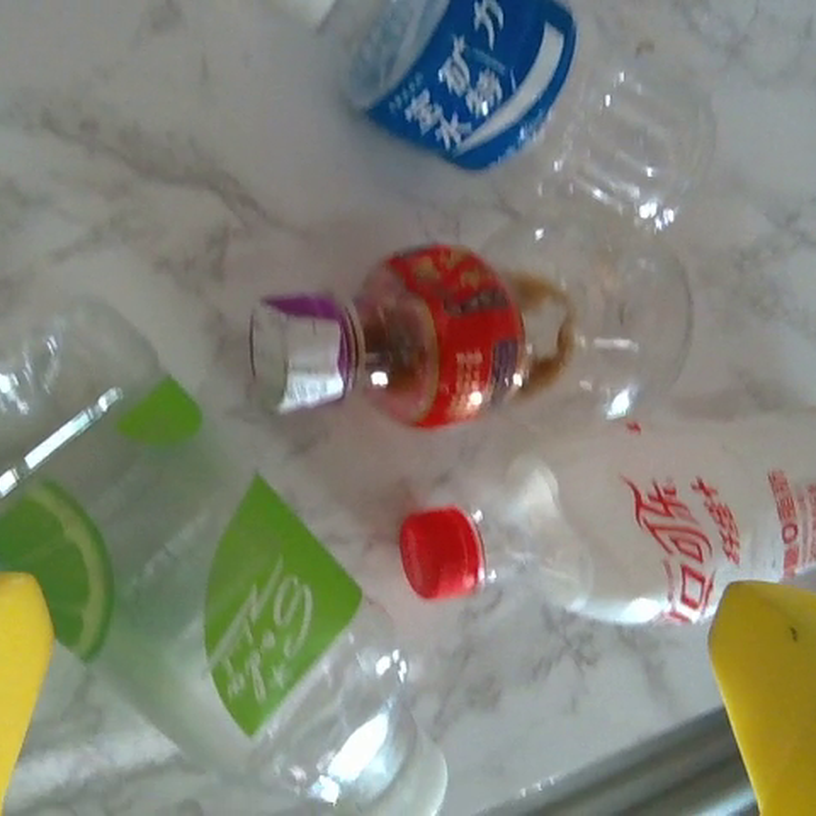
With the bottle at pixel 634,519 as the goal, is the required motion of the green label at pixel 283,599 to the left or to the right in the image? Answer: Right
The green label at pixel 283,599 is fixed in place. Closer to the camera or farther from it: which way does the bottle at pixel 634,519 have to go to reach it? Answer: Closer
